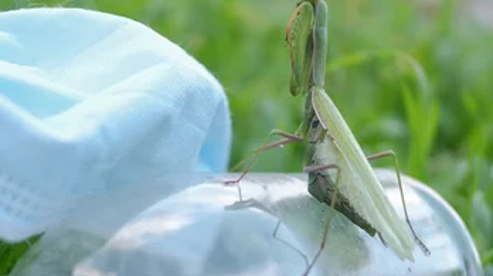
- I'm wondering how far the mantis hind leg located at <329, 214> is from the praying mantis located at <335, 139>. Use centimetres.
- 1.8 cm
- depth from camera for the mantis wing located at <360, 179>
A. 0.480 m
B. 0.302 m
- B. 0.302 m
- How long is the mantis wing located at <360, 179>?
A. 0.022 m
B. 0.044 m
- B. 0.044 m
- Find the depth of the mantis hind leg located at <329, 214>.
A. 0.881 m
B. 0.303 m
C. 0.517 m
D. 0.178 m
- B. 0.303 m
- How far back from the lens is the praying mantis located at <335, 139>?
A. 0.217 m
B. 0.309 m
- B. 0.309 m
